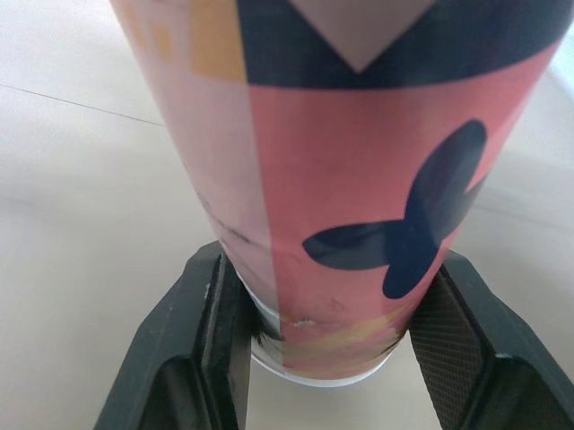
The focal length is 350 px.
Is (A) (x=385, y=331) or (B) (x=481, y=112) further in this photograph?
(A) (x=385, y=331)

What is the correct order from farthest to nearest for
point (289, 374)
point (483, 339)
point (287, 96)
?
point (289, 374)
point (483, 339)
point (287, 96)

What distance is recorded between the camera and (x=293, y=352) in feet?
0.227

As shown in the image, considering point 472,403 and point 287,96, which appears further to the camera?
point 472,403

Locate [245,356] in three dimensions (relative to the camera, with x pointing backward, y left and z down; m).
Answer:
(-0.064, 0.008, 0.026)

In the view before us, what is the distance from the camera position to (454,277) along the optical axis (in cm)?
6.6

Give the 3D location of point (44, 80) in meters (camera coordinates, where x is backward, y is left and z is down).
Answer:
(-0.166, 0.116, -0.064)

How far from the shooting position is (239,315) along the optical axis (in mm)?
62

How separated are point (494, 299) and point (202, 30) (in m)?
0.063

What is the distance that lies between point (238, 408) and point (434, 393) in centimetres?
3.9

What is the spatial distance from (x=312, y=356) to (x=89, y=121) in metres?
0.140

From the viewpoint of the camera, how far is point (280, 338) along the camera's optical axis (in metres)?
0.067

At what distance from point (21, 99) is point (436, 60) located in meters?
0.182

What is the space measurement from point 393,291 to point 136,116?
0.145m

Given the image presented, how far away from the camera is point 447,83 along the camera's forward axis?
35 millimetres

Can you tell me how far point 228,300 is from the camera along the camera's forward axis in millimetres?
61

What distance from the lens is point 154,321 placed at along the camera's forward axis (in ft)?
0.189

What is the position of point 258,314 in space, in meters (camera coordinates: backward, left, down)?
(-0.067, 0.006, 0.019)

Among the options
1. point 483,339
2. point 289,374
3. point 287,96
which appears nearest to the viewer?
point 287,96

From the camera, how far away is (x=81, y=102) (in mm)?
159

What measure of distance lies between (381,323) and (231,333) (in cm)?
2.7

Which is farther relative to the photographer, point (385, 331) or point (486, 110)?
point (385, 331)

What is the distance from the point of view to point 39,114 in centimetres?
14.9
